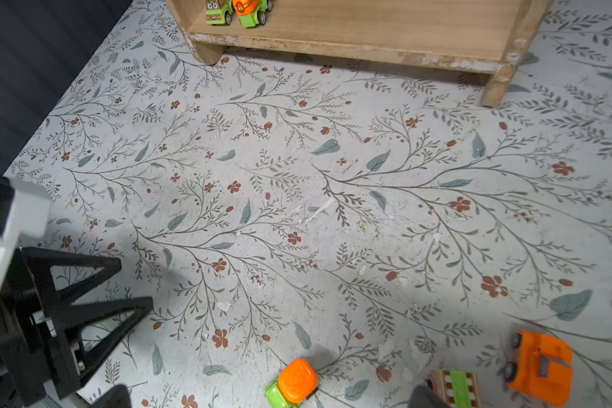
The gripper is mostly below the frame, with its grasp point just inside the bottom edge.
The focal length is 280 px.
How far does the orange car @ (541,374) sit to either side of the jaws (mm)? A rough figure will do. Tell me briefly.
Close to 182 mm to the right.

How far must the jaws travel forward to reach the level of the orange car @ (541,374) (mm)? A rough figure will do. Tell me briefly.
65 mm in the pointing direction.

